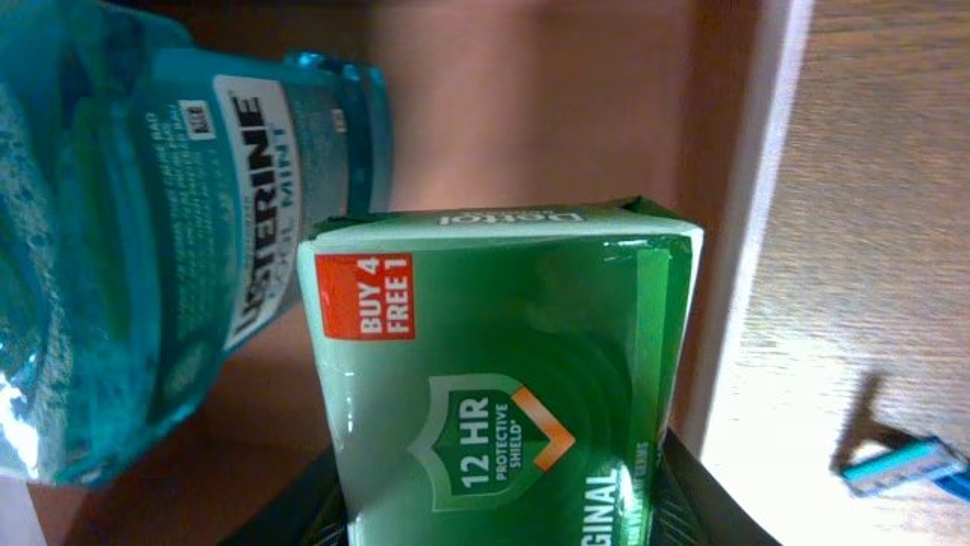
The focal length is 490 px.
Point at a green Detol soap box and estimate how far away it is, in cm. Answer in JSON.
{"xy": [496, 317], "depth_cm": 6.4}
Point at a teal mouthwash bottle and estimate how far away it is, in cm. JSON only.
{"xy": [187, 150], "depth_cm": 7.8}
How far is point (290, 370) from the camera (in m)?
0.219
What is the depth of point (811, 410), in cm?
19.8
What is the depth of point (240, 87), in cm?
9.3
